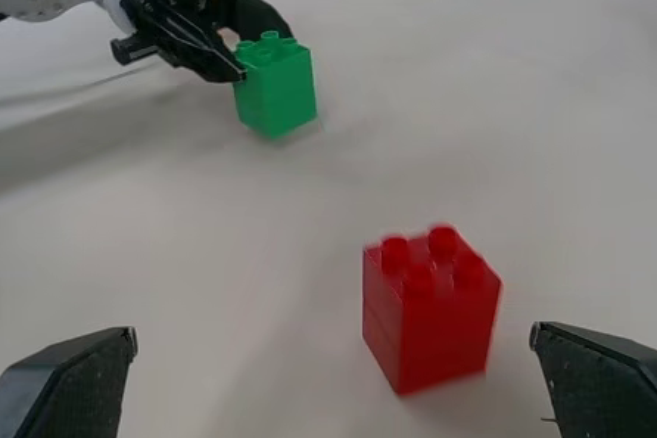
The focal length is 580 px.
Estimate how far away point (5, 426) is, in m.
0.065
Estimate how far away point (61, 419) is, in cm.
7.2
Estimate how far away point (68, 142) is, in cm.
34.3
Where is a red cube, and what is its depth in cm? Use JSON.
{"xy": [430, 289], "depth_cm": 15.9}
